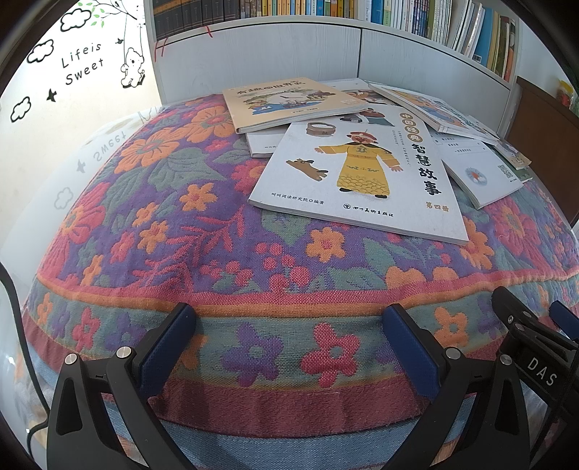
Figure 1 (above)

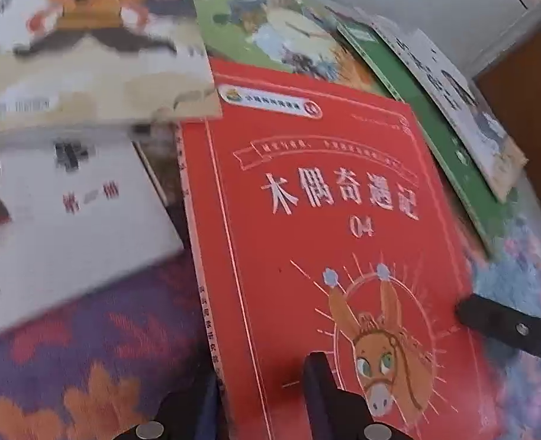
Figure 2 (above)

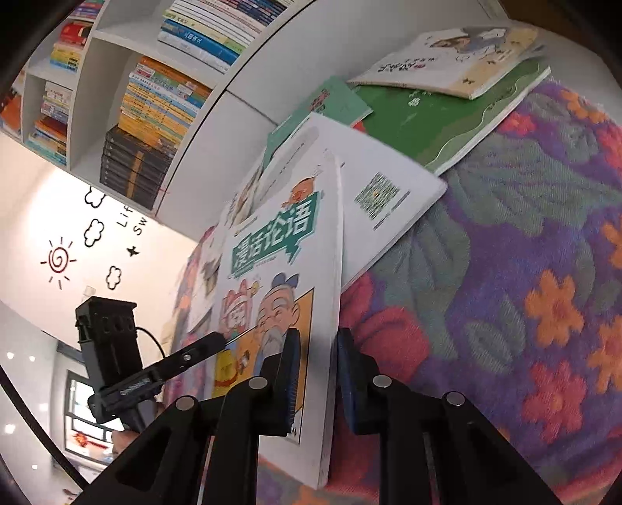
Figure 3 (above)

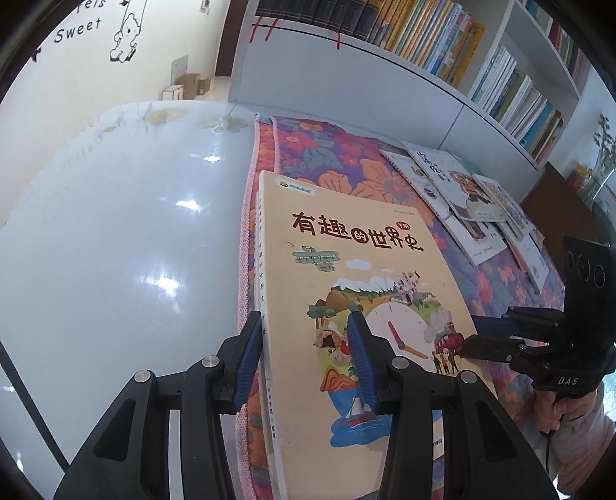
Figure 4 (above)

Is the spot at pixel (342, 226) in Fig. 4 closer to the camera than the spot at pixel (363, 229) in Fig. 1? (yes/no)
No

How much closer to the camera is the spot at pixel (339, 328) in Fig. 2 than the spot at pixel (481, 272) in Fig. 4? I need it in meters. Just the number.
0.097

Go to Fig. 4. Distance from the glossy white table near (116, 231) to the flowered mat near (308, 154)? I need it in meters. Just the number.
0.225

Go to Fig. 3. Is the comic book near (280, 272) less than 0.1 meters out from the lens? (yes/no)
No

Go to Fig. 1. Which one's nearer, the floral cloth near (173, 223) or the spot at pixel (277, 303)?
spot at pixel (277, 303)

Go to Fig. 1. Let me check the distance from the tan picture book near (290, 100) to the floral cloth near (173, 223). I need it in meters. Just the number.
0.229

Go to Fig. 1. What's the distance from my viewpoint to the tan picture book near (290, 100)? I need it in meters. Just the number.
0.258

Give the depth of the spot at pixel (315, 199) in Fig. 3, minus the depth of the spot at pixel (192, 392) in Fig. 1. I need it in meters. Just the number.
0.093

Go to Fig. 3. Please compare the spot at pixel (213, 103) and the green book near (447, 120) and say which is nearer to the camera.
green book near (447, 120)

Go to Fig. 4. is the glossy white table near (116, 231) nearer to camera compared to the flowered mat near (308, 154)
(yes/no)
Yes

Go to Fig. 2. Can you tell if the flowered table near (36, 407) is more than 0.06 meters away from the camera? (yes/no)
Yes

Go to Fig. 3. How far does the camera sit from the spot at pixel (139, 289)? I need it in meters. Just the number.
1.421

